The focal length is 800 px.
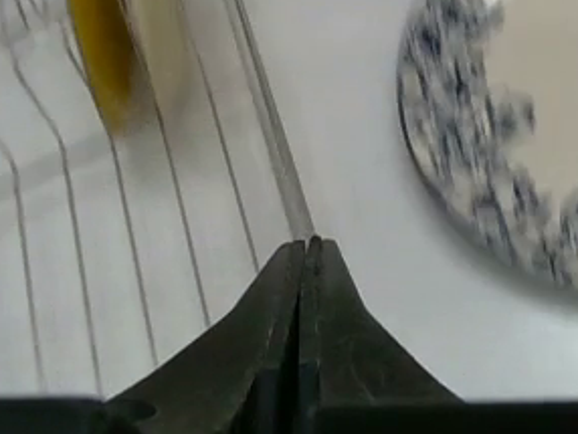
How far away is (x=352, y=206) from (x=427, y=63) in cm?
8.0

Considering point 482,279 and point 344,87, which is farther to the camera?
point 344,87

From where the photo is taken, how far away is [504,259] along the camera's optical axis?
343 mm

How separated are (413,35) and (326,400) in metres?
0.337

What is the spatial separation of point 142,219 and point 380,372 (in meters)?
0.362

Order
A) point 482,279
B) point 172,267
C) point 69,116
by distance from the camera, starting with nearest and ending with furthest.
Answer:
point 482,279
point 172,267
point 69,116

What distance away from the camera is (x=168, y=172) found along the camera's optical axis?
0.442 m

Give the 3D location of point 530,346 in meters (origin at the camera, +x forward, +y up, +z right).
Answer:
(0.345, -0.056, 0.105)

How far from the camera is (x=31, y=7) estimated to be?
52.6cm

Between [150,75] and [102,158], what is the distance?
5.63 inches

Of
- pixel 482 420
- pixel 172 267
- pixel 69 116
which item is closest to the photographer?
pixel 482 420

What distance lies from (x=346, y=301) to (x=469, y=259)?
26.6 centimetres

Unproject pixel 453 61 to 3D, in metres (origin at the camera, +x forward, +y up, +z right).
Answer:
(0.386, 0.077, 0.081)

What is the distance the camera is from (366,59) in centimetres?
42.5

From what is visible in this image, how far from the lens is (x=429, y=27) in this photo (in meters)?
0.392

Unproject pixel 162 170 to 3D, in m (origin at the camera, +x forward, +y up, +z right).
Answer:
(0.444, 0.026, -0.069)

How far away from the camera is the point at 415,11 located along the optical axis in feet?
1.300

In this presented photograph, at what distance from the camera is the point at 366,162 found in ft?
1.322

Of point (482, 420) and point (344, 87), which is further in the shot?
point (344, 87)

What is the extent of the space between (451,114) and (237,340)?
0.298 metres

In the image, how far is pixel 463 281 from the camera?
0.365 metres

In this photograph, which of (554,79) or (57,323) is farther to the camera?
(57,323)

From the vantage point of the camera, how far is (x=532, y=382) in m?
0.339
